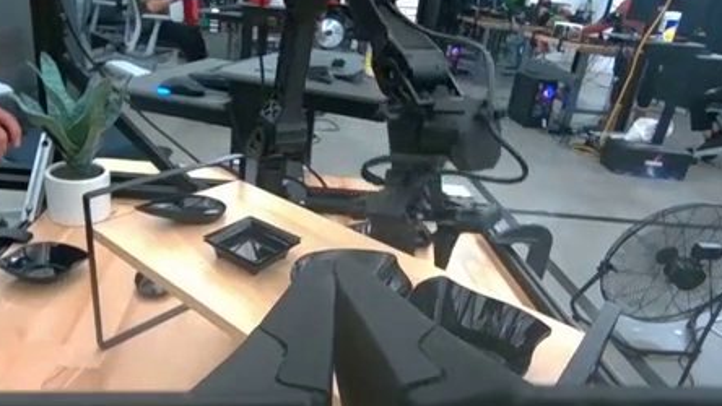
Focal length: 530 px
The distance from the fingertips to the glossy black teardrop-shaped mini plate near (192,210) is 407 mm.
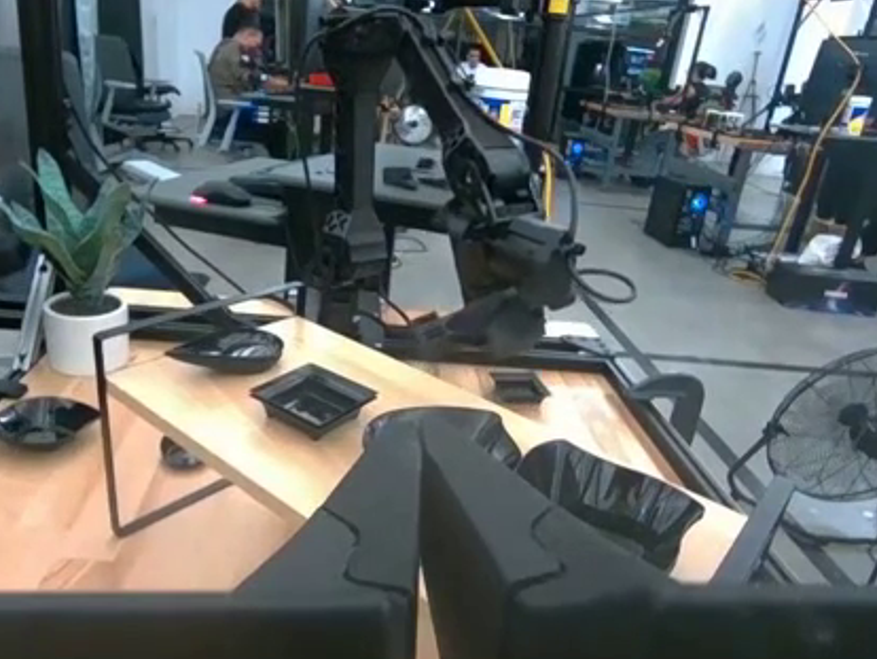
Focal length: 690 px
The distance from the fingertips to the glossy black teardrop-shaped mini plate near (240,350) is 414 mm.
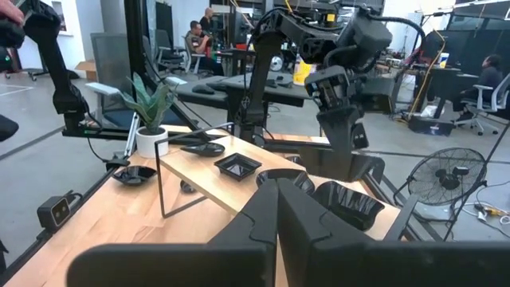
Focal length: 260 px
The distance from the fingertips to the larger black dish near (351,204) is 297 mm.
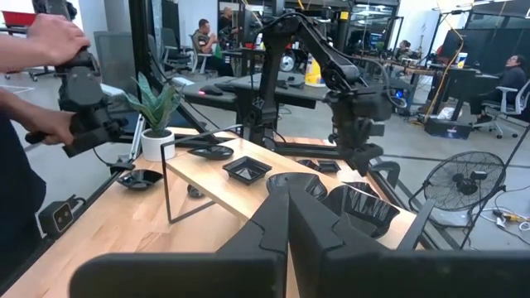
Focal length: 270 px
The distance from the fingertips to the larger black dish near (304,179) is 316 mm.
